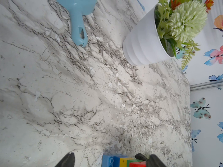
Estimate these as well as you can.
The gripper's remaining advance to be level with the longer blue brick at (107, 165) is 7.6 cm.
